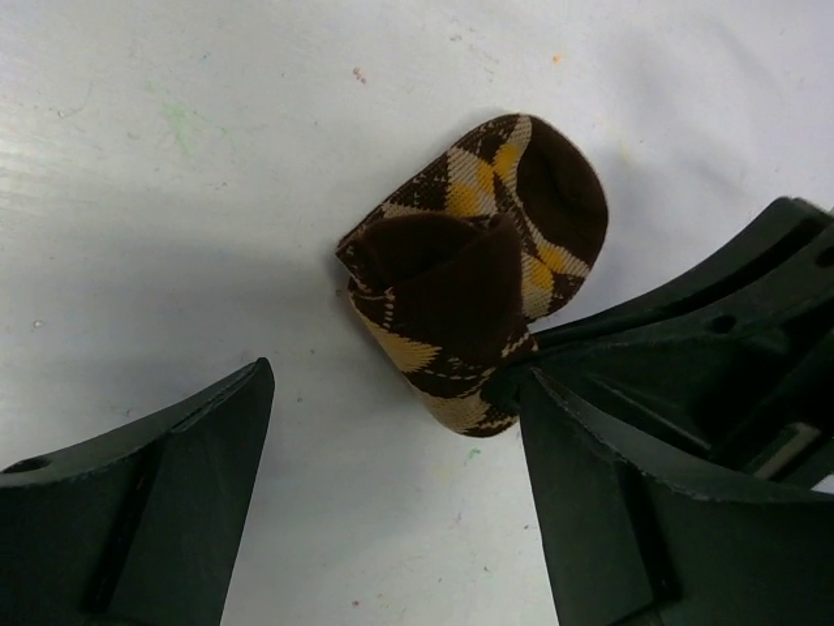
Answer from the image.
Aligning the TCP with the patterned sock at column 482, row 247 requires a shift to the right.
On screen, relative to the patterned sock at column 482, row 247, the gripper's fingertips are lower.
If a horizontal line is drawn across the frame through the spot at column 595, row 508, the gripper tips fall above it.
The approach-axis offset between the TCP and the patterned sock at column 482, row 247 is 0.035 m.
